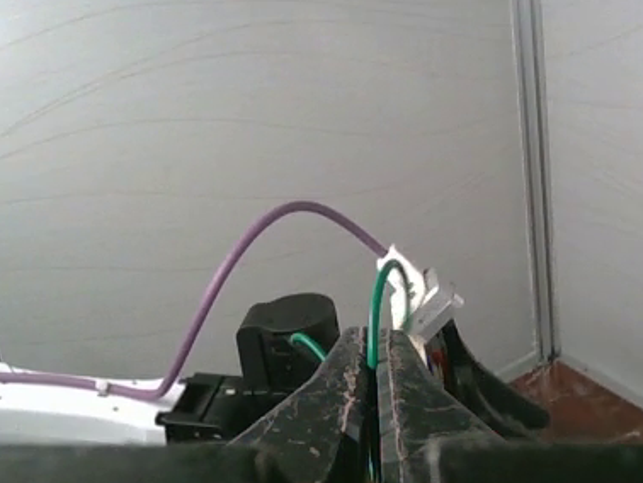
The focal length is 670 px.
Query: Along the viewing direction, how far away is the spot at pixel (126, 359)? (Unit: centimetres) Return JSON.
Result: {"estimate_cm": 90.7}
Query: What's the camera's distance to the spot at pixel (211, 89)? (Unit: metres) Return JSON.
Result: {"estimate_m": 0.870}
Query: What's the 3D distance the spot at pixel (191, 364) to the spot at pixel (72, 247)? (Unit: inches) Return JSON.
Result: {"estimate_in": 8.7}
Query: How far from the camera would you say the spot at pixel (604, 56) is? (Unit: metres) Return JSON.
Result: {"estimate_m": 0.880}
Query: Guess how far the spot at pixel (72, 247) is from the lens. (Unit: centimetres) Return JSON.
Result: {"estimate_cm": 85.8}
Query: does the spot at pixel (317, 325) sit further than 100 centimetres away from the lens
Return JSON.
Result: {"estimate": false}
